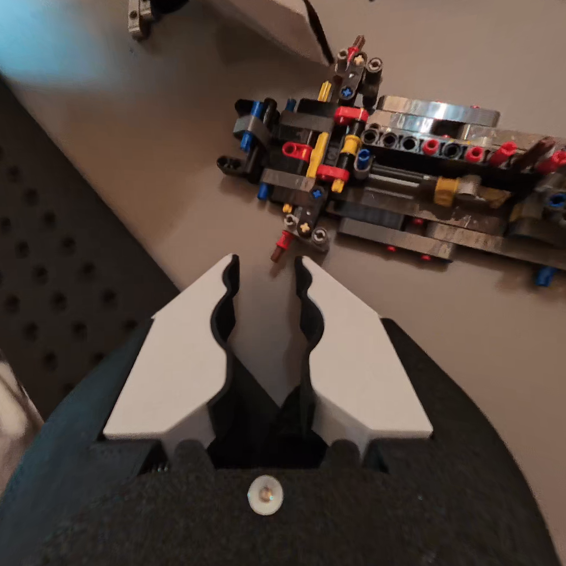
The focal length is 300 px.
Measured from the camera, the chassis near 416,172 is 0.14 m away.
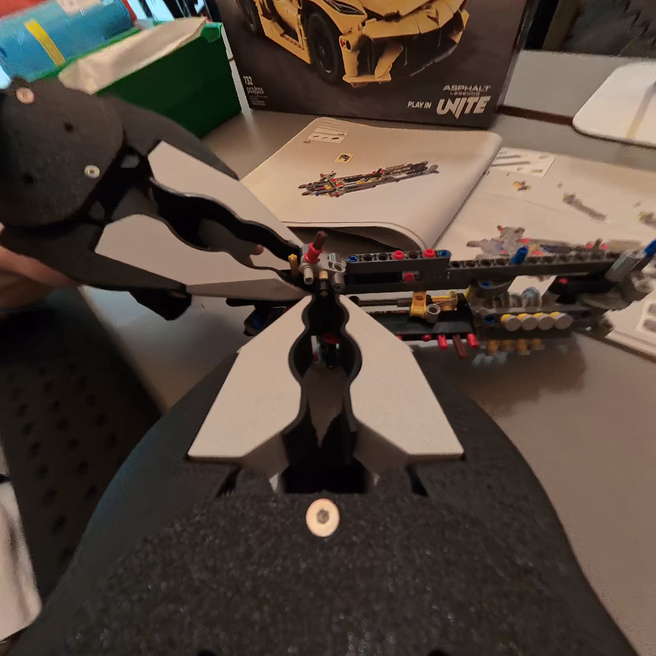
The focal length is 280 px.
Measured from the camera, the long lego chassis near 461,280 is 0.15 m away.
